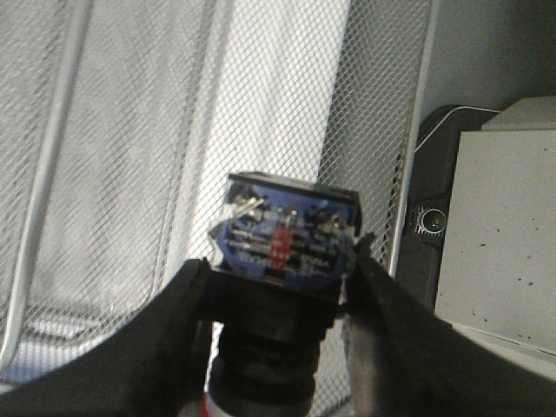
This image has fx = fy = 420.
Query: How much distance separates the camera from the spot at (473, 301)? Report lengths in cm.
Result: 73.3
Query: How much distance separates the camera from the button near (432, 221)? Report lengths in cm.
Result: 89.0
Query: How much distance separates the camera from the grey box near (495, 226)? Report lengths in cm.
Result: 71.9
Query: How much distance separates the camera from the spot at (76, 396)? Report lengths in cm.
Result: 6.0
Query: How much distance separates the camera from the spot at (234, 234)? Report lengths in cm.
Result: 11.0
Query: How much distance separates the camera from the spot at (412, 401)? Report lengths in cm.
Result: 6.7
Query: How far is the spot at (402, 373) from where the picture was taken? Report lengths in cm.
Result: 7.1
